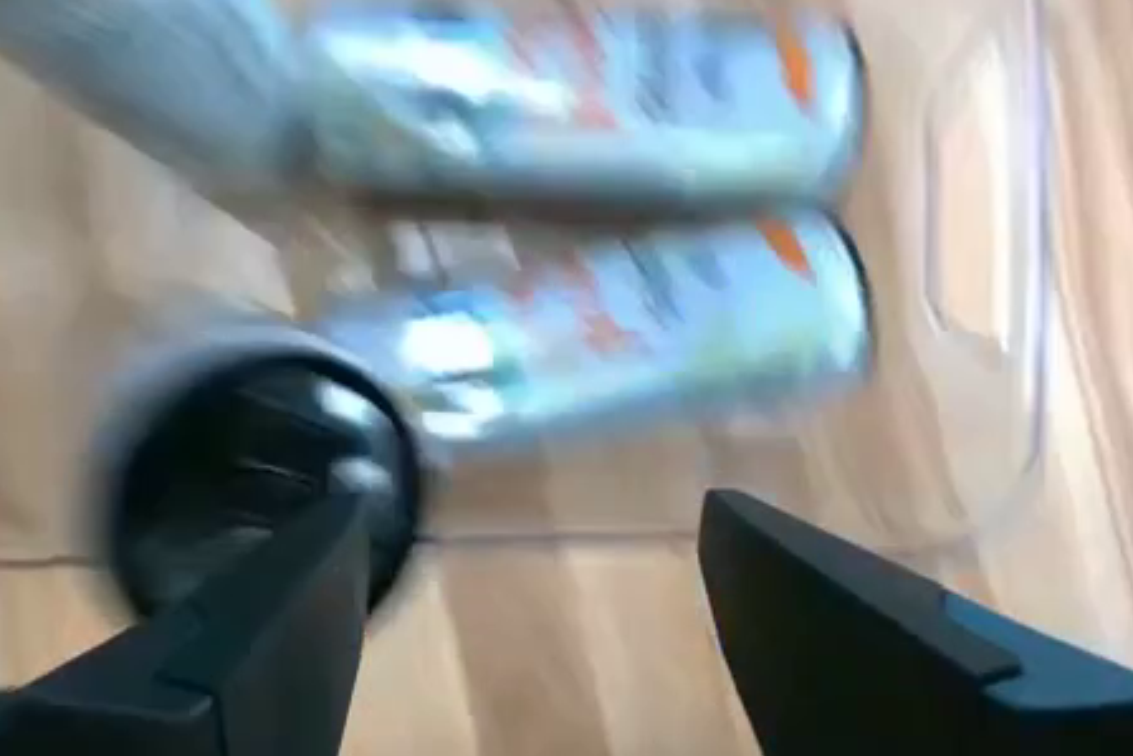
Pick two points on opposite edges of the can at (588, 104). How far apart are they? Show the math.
Real span ~ 16.2 cm
Opposite edges: (311, 91), (860, 117)
Apparent span = sqrt((860 - 311)**2 + (117 - 91)**2) = 550 px
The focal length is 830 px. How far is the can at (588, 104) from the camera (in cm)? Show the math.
Depth = focal length * real span / apparent span = 830 * 16.2 / 550 = 24.4 cm
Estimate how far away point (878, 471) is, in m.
0.29
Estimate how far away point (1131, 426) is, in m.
0.29
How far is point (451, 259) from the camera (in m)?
0.29
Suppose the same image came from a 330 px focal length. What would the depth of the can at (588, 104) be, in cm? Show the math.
Depth = focal length * real span / apparent span = 330 * 16.2 / 550 = 9.7 cm
